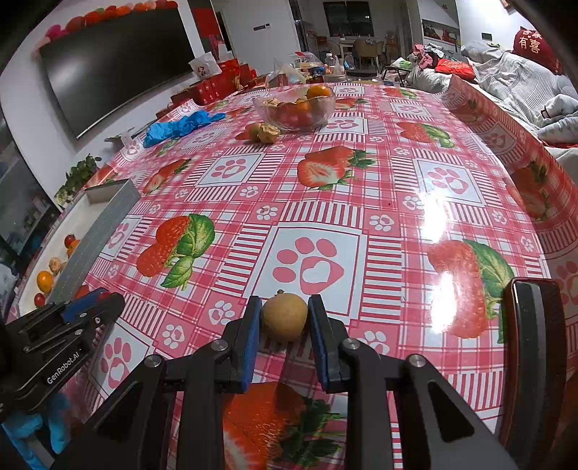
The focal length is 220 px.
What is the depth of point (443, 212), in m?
0.153
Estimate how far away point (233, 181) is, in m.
0.237
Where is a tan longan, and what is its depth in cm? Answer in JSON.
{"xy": [284, 316], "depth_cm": 10.7}
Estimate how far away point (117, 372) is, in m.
0.119
